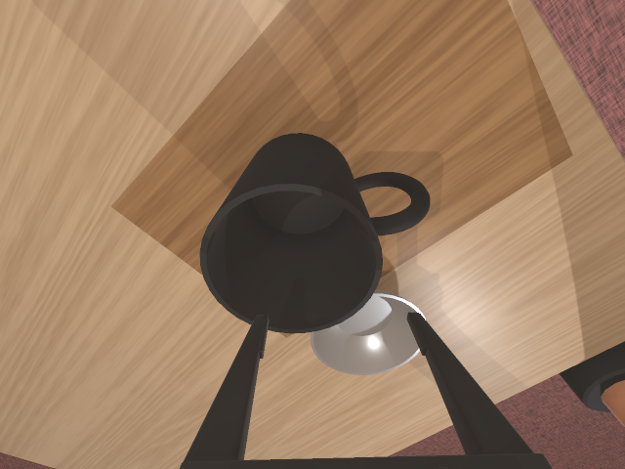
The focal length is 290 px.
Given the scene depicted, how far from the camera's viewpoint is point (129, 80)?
0.638 feet

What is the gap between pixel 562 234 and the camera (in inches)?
10.10

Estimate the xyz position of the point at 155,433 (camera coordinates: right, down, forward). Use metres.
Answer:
(-0.227, 0.287, 0.415)

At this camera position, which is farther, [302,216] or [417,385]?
[417,385]

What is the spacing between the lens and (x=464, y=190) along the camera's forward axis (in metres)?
0.235

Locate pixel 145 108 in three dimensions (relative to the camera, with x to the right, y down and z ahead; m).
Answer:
(-0.118, -0.089, 0.203)

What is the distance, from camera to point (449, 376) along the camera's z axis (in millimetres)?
100

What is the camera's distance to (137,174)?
0.743 ft

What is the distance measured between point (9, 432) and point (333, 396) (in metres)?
0.469

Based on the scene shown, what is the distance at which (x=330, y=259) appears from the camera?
203mm

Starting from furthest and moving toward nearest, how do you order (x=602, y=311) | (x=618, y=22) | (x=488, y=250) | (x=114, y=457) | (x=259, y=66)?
1. (x=618, y=22)
2. (x=114, y=457)
3. (x=602, y=311)
4. (x=488, y=250)
5. (x=259, y=66)

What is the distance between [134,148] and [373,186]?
7.10 inches

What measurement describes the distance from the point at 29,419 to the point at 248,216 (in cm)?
46.9

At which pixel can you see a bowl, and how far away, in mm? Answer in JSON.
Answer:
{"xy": [369, 337], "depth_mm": 312}

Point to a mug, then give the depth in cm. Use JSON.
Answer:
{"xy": [301, 236], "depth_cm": 24.5}

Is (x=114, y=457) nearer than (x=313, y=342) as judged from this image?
No

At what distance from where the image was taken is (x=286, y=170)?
0.132m

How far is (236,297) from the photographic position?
157 mm

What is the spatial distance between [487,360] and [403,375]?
9.9cm
